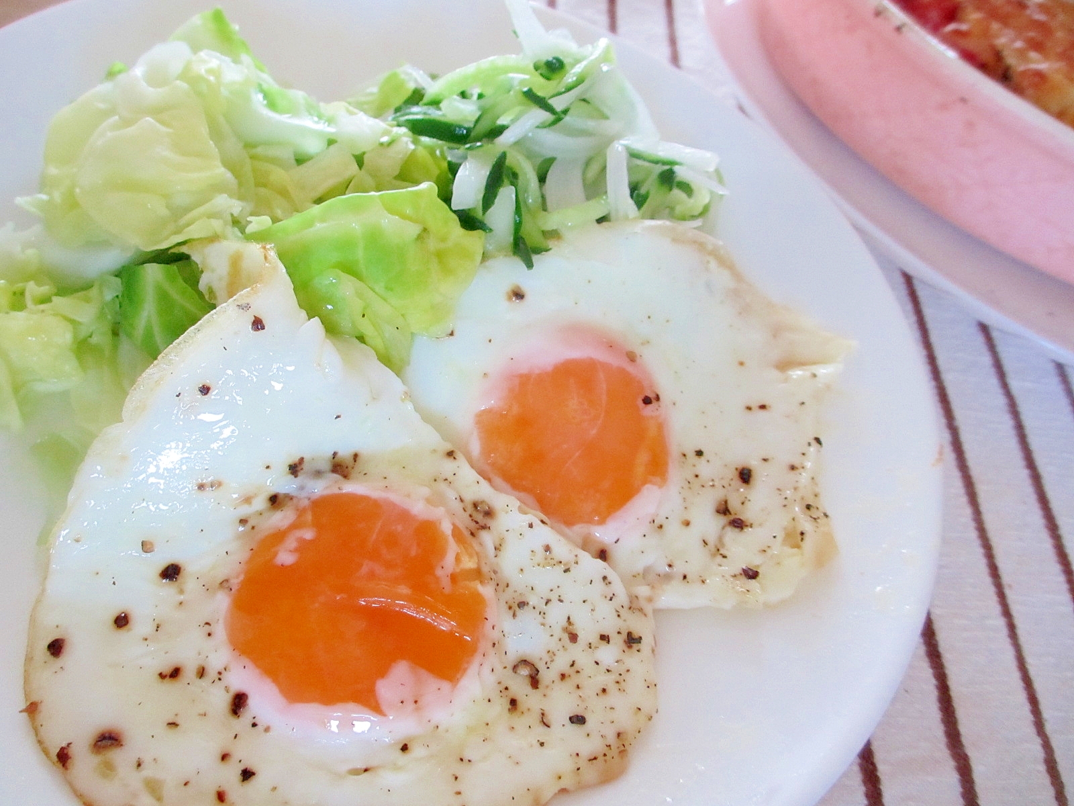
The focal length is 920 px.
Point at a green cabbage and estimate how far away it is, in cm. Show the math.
Position in the image: (379, 264)
Edges: (250, 236), (472, 277)
Span in pixels = √((472 − 250)² + (277 − 236)²) = 226 px
Physical span ≈ 4.3 cm
Distance = focal length × physical span / span in pixels = 920 × 4.3 / 226 = 17.5 cm
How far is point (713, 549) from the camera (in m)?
0.18
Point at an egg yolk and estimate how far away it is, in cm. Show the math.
Position in the image: (357, 599)
Edges: (225, 620), (481, 579)
Span in pixels = √((481 − 225)² + (620 − 579)²) = 259 px
Physical span ≈ 4.3 cm
Distance = focal length × physical span / span in pixels = 920 × 4.3 / 259 = 15.3 cm
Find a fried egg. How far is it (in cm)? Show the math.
Position in the image: (644, 408)
Edges: (470, 289), (832, 541)
Span in pixels = √((832 − 470)² + (541 − 289)²) = 441 px
Physical span ≈ 8.7 cm
Distance = focal length × physical span / span in pixels = 920 × 8.7 / 441 = 18.1 cm
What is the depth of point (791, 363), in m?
0.20
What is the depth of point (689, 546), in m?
0.18
